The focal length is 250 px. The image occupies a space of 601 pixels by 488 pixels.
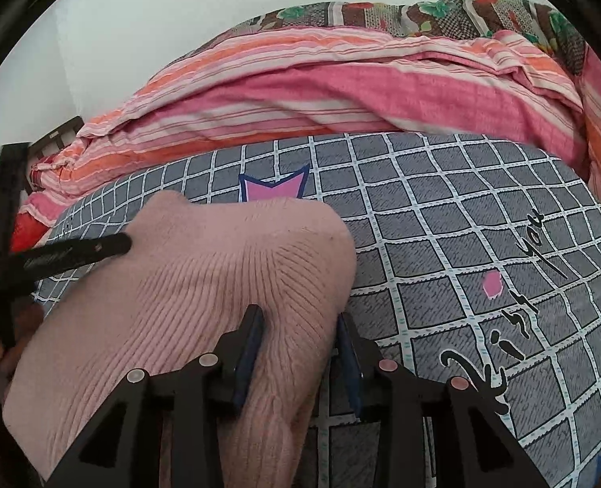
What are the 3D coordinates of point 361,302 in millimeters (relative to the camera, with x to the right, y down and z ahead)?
(35, 33, 136)

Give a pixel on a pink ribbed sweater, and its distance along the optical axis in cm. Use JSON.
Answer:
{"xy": [200, 278], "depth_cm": 13.4}

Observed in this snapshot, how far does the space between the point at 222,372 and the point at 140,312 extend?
84mm

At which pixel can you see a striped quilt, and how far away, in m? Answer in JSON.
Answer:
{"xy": [336, 87], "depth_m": 0.259}

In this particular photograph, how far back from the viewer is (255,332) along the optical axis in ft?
0.307

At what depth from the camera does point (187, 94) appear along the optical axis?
31.0 centimetres

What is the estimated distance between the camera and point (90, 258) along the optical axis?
0.461ft

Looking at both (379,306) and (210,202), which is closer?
(379,306)

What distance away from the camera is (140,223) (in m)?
0.205

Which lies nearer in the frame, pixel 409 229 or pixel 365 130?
pixel 409 229

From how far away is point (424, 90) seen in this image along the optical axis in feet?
0.764

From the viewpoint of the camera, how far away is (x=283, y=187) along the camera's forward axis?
0.824 ft

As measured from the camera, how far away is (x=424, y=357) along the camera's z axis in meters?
0.099

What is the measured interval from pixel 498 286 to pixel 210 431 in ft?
0.550

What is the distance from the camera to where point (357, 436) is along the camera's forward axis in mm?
77

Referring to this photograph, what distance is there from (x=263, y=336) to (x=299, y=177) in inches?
7.45

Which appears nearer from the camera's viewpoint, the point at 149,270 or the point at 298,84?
the point at 149,270

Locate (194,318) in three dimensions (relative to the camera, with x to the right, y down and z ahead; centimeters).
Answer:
(-5.5, 3.7, 11.4)

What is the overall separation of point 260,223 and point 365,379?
118 mm
